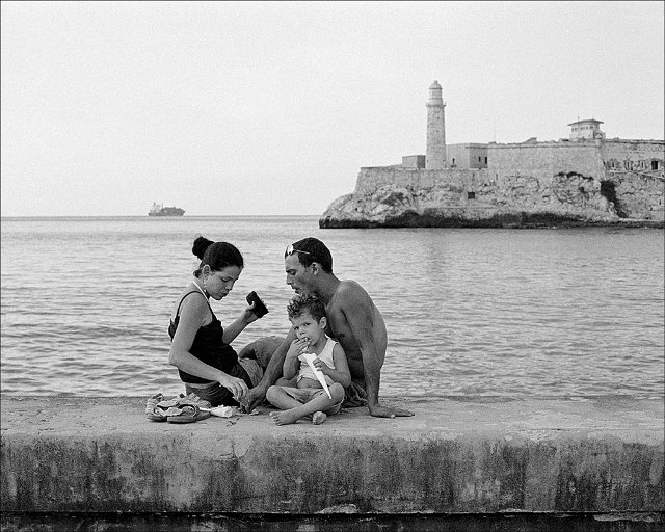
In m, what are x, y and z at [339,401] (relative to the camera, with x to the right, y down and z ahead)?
(0.03, 0.67, 4.09)

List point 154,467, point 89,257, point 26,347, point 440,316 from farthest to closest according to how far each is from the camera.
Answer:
point 89,257 > point 440,316 > point 26,347 > point 154,467

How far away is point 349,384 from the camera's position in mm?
4289

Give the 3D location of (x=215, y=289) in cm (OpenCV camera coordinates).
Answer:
(-61, 12, 433)

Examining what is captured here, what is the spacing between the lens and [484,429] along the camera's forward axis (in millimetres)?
3811

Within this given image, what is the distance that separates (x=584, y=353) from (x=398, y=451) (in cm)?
1121

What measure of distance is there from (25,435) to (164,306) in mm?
17569

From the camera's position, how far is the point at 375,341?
4402 millimetres

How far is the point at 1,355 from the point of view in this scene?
13406mm

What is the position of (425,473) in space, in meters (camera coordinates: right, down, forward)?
(0.42, 0.94, 3.78)

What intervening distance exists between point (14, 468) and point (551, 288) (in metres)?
25.3

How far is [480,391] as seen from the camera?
35.6 feet

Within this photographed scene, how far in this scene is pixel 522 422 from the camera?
3.98 m

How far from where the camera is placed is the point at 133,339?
50.3 ft

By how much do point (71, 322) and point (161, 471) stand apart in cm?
1488

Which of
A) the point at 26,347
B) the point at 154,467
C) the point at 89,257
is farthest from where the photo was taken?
the point at 89,257

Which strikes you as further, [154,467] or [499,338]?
[499,338]

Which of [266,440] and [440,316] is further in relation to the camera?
[440,316]

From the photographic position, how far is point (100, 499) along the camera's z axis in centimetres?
380

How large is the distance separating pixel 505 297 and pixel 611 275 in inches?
400

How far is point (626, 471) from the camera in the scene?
3.79 meters

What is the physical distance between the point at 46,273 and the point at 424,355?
81.7ft
